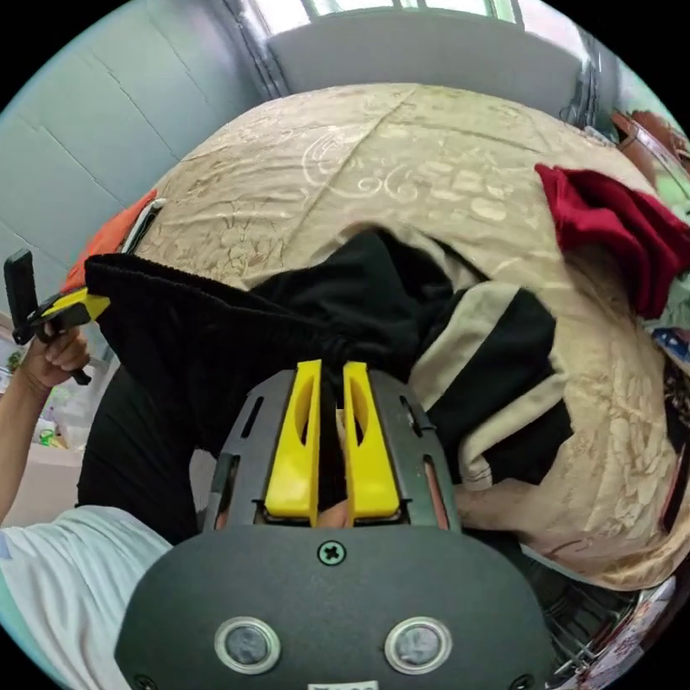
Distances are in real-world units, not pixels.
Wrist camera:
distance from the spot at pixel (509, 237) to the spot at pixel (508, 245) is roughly 1.1 inches
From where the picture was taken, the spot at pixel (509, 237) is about 16.8 inches away.
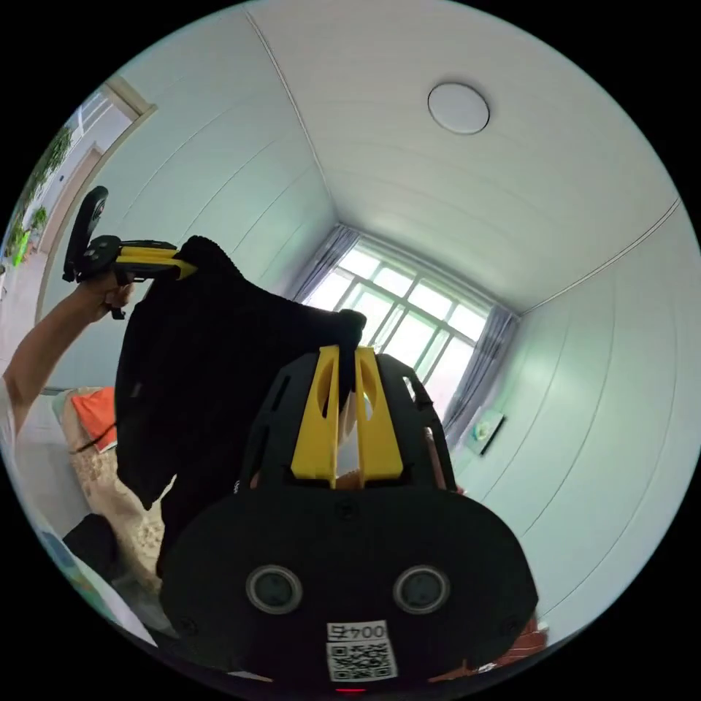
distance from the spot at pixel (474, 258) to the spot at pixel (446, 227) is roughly 25.4 inches
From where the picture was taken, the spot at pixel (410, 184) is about 82.0 inches away.
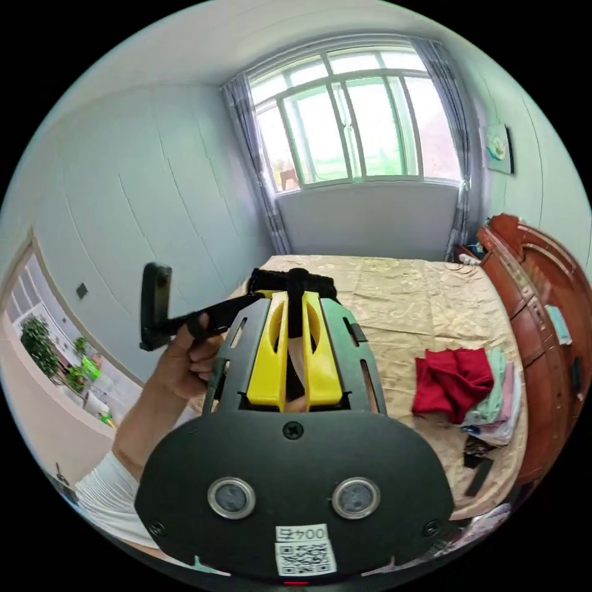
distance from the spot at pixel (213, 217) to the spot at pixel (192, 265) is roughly 33.0 inches
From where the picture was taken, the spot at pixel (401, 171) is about 74.9 inches away.
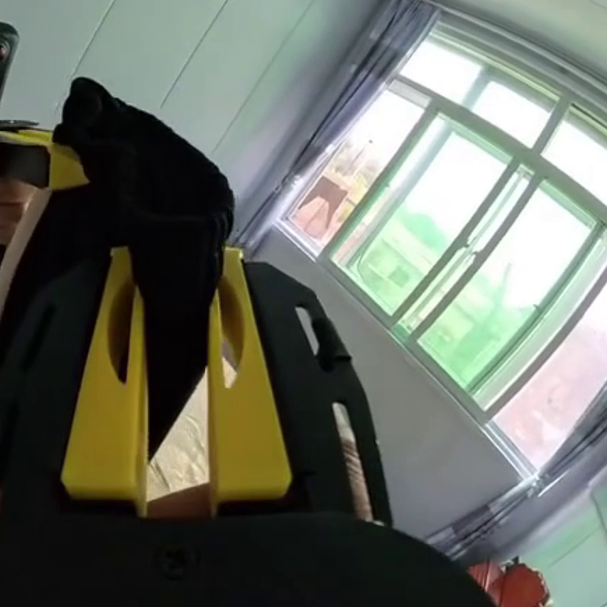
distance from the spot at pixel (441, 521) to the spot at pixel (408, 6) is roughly 181.9 inches
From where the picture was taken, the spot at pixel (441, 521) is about 120.9 inches away.
